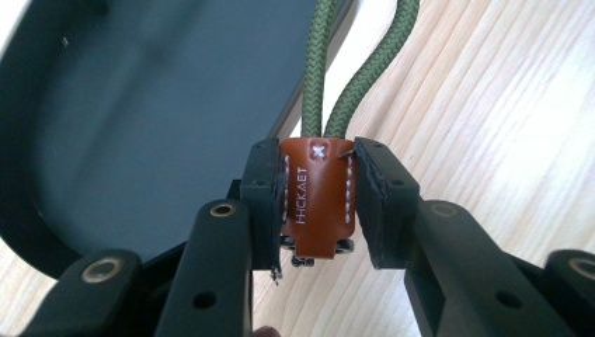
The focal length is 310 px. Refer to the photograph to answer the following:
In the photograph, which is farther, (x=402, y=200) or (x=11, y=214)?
(x=11, y=214)

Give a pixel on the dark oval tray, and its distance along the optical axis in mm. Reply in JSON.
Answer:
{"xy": [126, 127], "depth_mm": 200}

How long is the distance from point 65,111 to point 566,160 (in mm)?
319

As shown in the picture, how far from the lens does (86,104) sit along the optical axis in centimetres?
20.0

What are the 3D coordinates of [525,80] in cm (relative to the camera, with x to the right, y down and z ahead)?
(13.8, -5.3, 18.3)

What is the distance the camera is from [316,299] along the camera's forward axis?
19.4cm

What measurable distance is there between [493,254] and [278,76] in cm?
16.1

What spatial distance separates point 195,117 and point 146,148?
39 mm

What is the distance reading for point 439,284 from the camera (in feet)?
0.20

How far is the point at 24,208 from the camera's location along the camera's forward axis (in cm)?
19.8

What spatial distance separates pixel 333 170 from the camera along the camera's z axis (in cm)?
9.6

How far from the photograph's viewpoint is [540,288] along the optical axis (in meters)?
0.06

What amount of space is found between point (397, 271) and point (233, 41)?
0.18m

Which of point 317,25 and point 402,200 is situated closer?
point 402,200

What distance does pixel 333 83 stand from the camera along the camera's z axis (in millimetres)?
190

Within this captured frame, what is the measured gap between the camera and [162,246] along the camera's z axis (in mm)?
201

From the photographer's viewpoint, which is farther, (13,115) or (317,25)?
(13,115)

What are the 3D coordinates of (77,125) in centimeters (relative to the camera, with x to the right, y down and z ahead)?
(-14.6, -2.9, 20.1)
